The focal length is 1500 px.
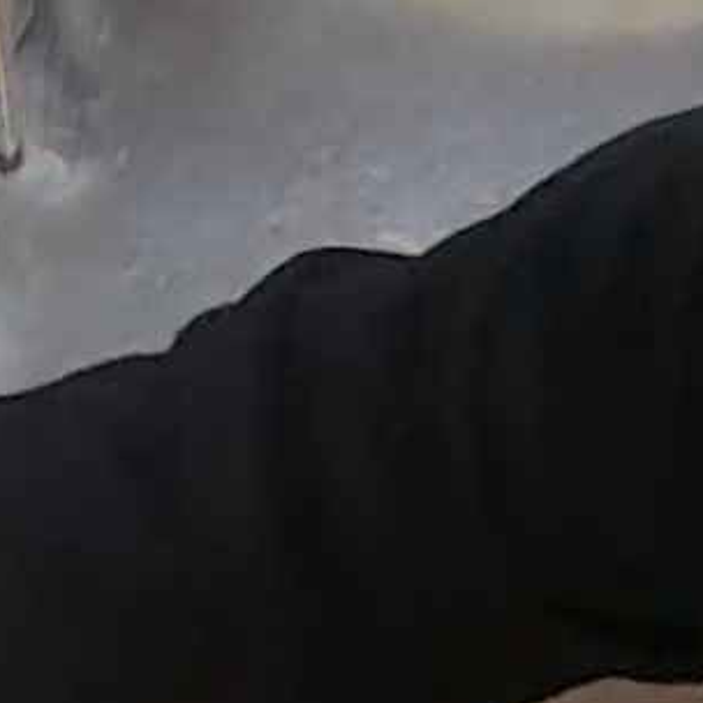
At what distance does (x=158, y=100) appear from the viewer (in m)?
0.783

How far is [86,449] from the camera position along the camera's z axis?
39.9 centimetres

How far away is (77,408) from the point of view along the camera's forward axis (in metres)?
0.407

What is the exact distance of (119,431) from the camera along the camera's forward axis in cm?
40.0

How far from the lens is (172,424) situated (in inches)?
15.69

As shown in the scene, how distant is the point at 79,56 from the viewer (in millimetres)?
788

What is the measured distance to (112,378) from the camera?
0.413 m

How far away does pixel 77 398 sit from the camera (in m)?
0.409
